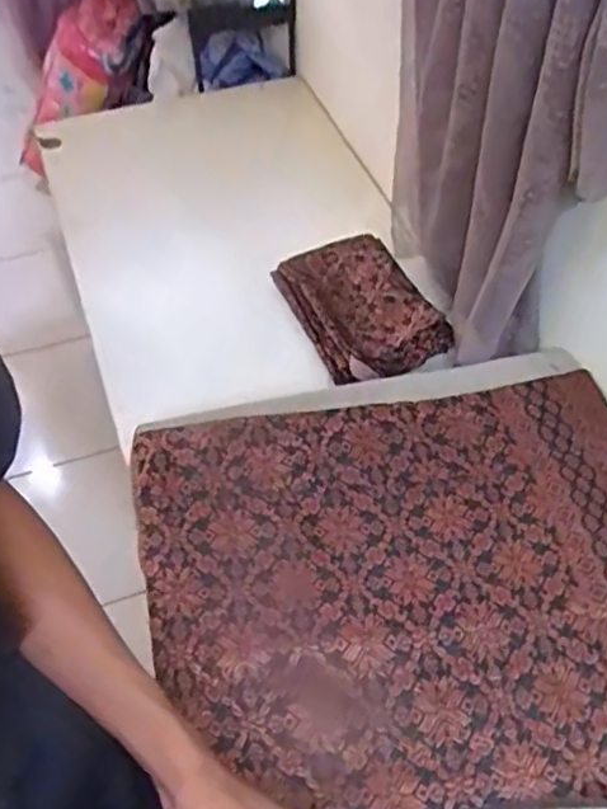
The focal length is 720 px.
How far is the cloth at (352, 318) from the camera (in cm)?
98.8
